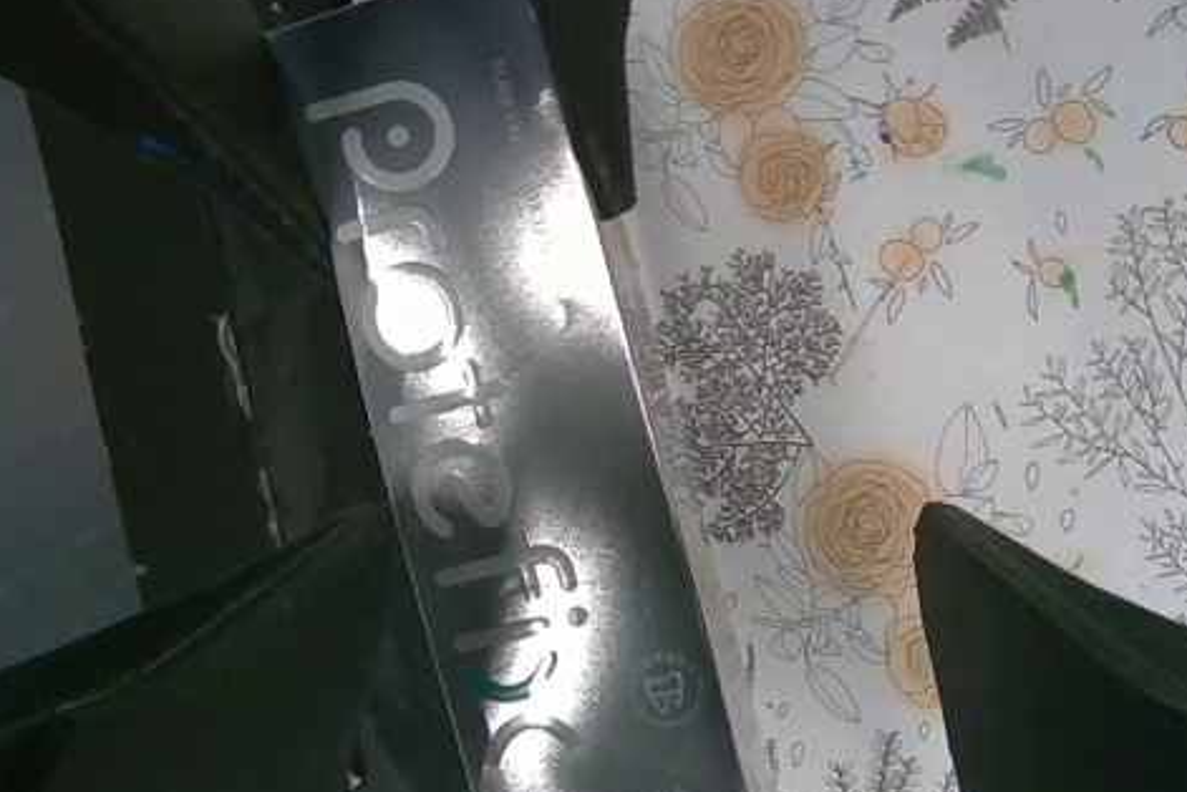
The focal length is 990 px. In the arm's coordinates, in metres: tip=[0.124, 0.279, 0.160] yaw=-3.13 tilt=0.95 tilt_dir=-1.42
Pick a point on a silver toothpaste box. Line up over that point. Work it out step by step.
Silver toothpaste box: at (477, 296)
Spot straight below the gripper: (653, 524)
Gap right in the image ≈ -0.026 m
Gap up in the image ≈ 0.034 m
Image right, in the arm's axes = (cos(yaw), sin(yaw)) = (cos(-3.13), sin(-3.13)) = (-1.000, -0.012)
Image up, in the arm's axes = (-sin(yaw), cos(yaw)) = (0.012, -1.000)
Move = gap right * image right + gap up * image up = -0.026 * (-1.000, -0.012) + 0.034 * (0.012, -1.000) = (0.026, -0.034) m
Goal = tip + move = (0.124, 0.279) + (0.026, -0.034) = (0.150, 0.245) m
Length of the move = sqrt(0.026^2 + (-0.034)^2) = 0.043 m
Already lined up (within 0.02 m)? 0.043 >= 0.02, so no
